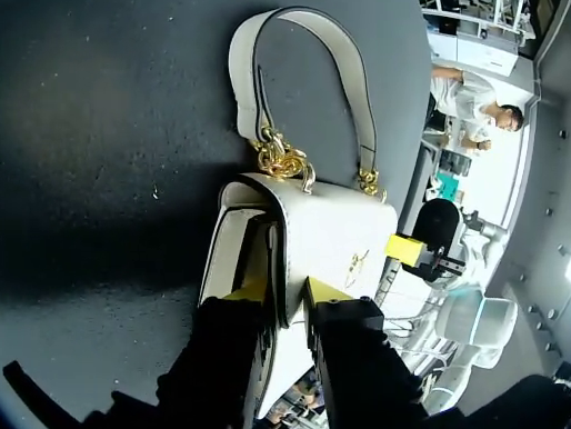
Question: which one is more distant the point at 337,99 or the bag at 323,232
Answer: point at 337,99

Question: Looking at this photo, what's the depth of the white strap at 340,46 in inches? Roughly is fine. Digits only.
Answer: 5

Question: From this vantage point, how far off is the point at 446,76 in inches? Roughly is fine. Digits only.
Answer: 43

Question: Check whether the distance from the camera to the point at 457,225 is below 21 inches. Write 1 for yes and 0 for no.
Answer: 1

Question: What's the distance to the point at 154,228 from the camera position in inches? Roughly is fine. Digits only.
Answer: 3

